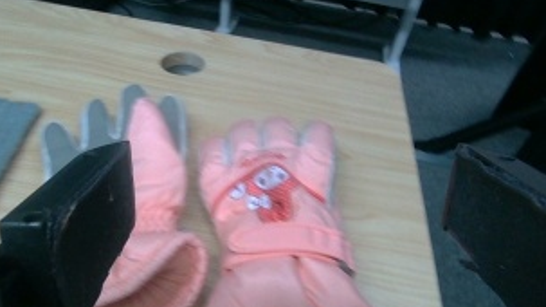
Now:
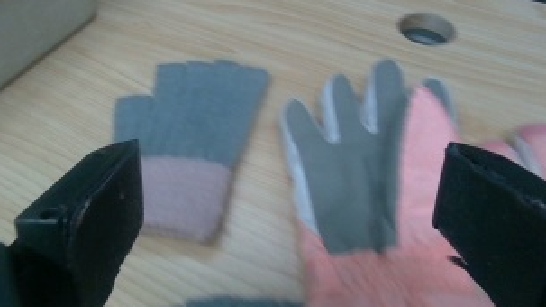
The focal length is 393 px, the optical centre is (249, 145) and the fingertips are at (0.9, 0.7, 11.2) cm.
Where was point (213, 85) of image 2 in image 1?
out of view
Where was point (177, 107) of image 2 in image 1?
out of view
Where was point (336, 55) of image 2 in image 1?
[104, 87]
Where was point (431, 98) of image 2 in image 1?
[147, 104]
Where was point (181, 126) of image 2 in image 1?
out of view
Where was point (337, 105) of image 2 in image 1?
[90, 122]
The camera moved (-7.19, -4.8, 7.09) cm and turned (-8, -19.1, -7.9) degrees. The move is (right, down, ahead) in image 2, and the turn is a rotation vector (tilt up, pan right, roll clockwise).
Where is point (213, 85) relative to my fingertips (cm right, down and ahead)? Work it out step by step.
In image 1: out of view, so can't triangulate
Depth ≈ 30.4 cm
Right of the camera = (x - centre x) · depth / focal length = (213 - 249) · 30.4 / 393 = -2.8 cm
Down from the camera = (y - centre y) · depth / focal length = (85 - 145) · 30.4 / 393 = -4.6 cm
From the fingertips = (right, down, depth) - fingertips = (-2.8, -4.6, 30.4) - (0.9, 0.7, 11.2) = (-3.7, -5.3, 19.2) cm
Would the fingertips close on that exact spot? no
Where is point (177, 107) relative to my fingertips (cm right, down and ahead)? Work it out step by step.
In image 1: out of view, so can't triangulate
Depth ≈ 29.2 cm
Right of the camera = (x - centre x) · depth / focal length = (177 - 249) · 29.2 / 393 = -5.3 cm
Down from the camera = (y - centre y) · depth / focal length = (107 - 145) · 29.2 / 393 = -2.8 cm
From the fingertips = (right, down, depth) - fingertips = (-5.3, -2.8, 29.2) - (0.9, 0.7, 11.2) = (-6.2, -3.5, 18.0) cm
Would the fingertips close on that exact spot? no
